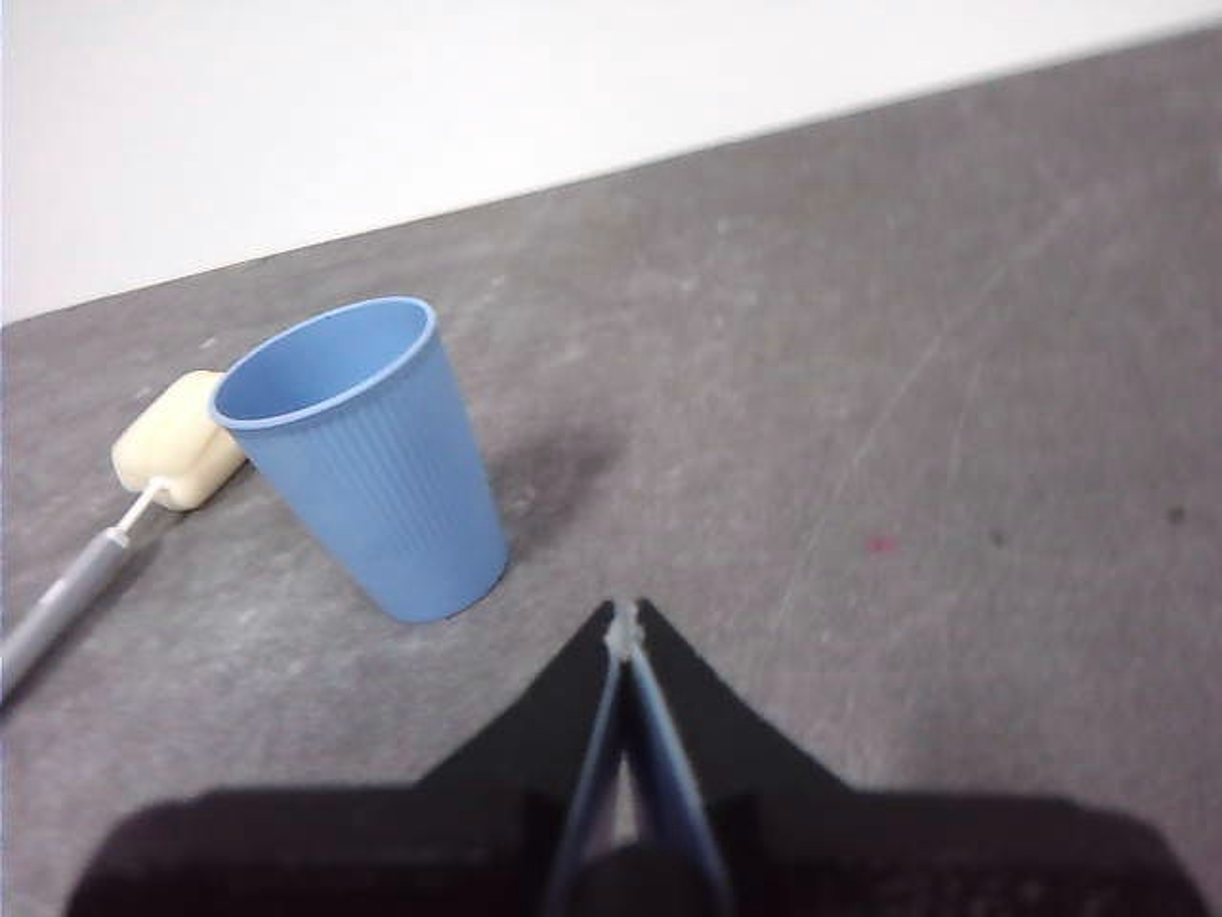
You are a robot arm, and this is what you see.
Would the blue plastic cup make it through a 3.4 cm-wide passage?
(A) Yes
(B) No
B
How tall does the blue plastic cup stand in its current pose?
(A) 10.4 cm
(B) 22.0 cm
A
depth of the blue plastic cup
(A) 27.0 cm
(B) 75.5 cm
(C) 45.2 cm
A
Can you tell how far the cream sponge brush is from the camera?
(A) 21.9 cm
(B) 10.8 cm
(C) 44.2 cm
C
